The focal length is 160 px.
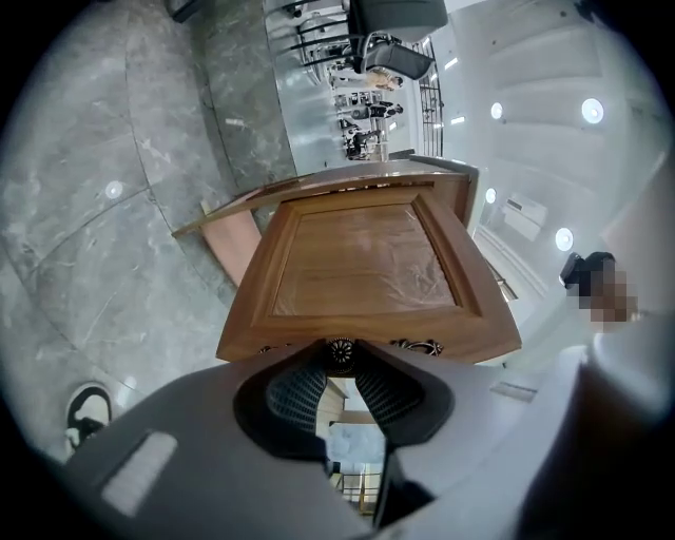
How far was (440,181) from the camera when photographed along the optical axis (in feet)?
0.744

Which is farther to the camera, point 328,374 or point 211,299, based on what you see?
point 211,299

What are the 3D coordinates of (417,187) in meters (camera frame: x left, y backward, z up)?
(-0.135, -0.245, 0.140)

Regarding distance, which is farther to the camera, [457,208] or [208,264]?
[208,264]

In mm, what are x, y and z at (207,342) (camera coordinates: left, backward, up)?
(498, -465, -282)

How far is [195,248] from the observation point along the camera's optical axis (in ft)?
1.519

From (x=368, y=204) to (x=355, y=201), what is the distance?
22mm

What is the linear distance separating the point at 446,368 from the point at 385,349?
3.3 cm

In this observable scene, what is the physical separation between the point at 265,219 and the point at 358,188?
1.501 ft

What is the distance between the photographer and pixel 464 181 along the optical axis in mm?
216

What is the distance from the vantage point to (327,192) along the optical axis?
10.59 inches

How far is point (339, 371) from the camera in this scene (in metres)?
0.099

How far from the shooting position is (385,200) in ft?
0.836

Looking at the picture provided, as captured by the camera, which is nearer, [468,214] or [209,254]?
[468,214]

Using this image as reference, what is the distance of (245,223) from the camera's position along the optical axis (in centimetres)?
49.4

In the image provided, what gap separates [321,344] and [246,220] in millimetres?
552

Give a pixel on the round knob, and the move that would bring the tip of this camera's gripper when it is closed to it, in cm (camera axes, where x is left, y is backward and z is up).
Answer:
(340, 351), offset (0.8, 1.1, -0.3)

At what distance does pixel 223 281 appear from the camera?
58.7 centimetres

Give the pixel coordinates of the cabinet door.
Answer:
(364, 264)
